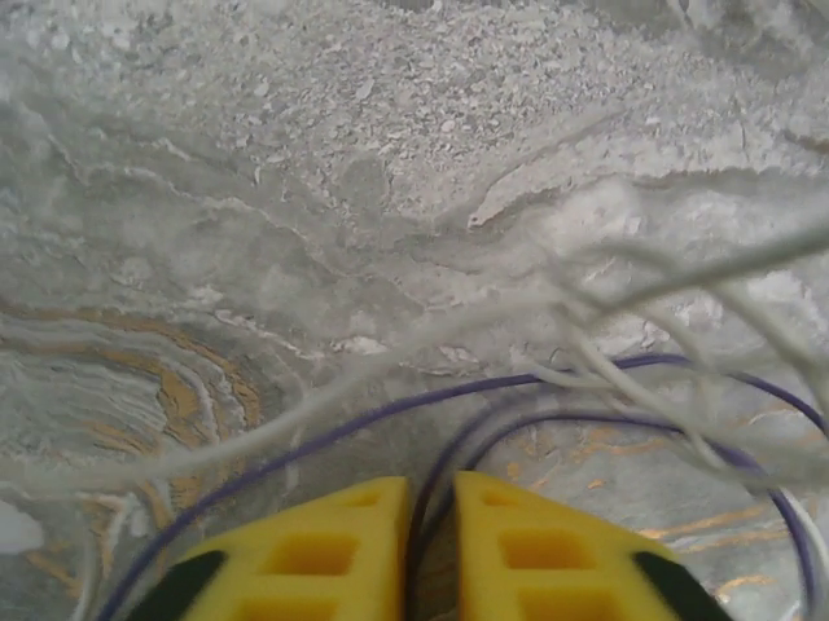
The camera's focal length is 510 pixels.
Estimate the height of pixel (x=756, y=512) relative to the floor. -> It's 0.0 centimetres up.
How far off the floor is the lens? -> The camera is at 10.0 centimetres.
